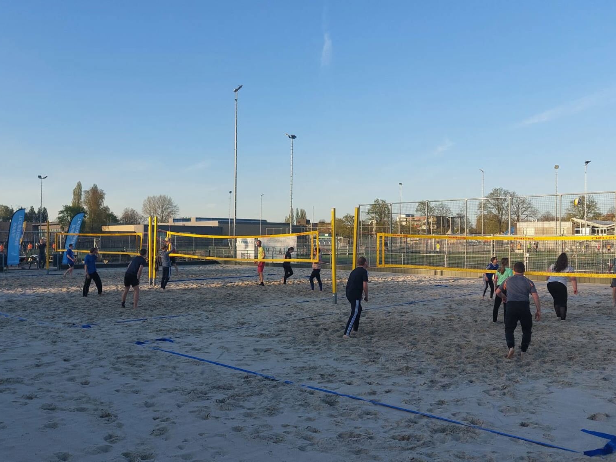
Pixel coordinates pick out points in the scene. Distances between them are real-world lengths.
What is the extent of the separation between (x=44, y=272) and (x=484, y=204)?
1970 cm

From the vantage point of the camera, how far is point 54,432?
439 cm

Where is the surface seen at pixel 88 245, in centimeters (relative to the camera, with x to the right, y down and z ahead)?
(-1451, 99, 3408)

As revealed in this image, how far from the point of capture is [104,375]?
6269 mm

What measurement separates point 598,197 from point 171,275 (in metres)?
17.0

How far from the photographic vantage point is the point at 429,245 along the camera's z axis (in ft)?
71.1

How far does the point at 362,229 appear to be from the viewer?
24.9 metres

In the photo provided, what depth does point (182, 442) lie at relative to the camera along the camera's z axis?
4.25 m

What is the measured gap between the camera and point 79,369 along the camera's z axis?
6.51 meters

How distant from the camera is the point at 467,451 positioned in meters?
4.14

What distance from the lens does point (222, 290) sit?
16083 millimetres

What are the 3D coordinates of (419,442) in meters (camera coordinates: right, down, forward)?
(0.92, 1.74, 4.32)

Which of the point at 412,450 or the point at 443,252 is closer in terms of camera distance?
the point at 412,450

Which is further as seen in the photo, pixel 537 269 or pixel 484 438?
pixel 537 269

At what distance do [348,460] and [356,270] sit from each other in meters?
5.19

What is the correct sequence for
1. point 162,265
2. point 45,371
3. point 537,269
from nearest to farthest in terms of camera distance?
point 45,371
point 162,265
point 537,269

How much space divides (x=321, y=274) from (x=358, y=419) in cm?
1964

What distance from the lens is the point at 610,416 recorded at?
5016 millimetres

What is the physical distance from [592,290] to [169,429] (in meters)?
16.6

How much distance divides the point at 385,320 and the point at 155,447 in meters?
7.15

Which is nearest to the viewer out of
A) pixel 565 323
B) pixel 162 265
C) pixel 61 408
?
pixel 61 408

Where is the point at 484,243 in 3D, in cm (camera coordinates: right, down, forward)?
(693, 51, 2068)

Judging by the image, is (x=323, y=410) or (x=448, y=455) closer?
(x=448, y=455)
